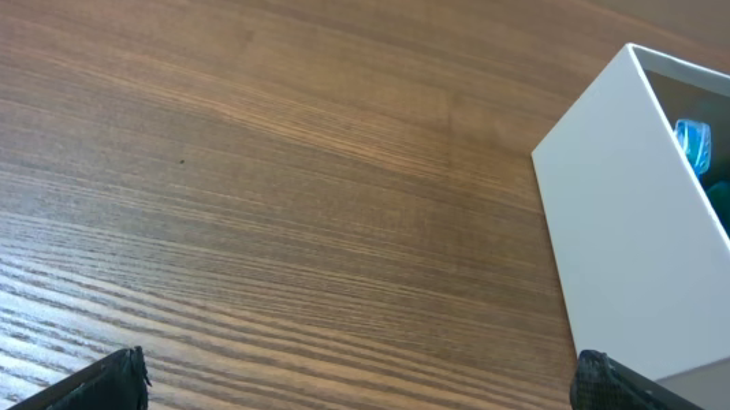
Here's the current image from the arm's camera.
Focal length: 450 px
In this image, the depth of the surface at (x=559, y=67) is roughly forty-four centimetres.
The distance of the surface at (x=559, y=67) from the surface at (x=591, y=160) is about twenty-one centimetres.
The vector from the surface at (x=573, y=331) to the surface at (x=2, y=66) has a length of thirty-seven centimetres.
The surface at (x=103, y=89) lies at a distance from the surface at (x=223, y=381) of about nineteen centimetres.
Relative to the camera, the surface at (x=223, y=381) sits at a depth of nineteen centimetres.
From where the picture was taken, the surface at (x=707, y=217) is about nineteen centimetres away.
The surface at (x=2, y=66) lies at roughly twenty-six centimetres from the camera.
